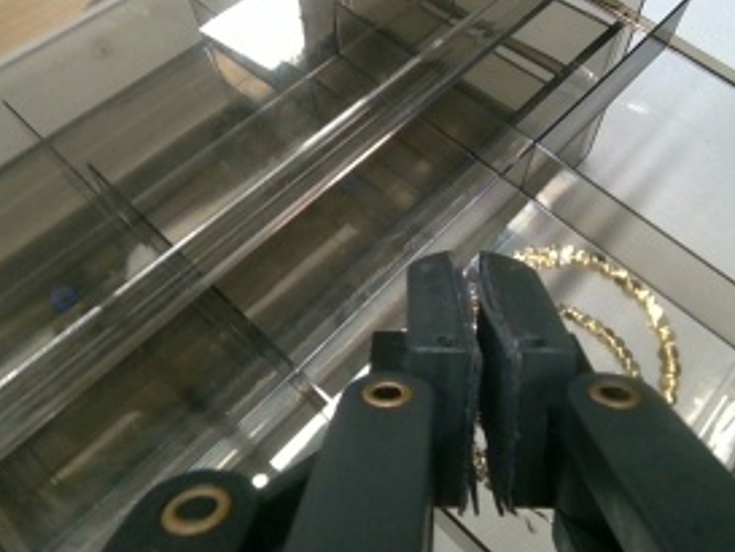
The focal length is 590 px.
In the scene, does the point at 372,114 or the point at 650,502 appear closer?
the point at 650,502

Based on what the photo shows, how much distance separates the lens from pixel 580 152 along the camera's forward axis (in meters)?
0.23

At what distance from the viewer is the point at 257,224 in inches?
4.23

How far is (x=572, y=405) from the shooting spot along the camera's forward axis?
68 millimetres

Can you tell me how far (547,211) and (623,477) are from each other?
7.09 inches

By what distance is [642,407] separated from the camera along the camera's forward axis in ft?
0.22

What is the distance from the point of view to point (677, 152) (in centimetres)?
23.5

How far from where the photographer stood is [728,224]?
217mm

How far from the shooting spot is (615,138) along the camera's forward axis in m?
0.24

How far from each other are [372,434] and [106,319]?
2.12 inches

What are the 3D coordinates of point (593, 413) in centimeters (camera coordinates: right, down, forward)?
(2.6, 1.6, 6.6)

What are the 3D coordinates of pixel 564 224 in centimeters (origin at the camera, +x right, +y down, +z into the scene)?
(7.6, -2.0, 22.0)

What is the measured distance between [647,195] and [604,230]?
26 millimetres

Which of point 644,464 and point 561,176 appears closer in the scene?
point 644,464

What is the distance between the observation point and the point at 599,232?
21.8 centimetres

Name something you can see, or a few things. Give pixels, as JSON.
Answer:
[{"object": "gold chain", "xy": [655, 313]}]
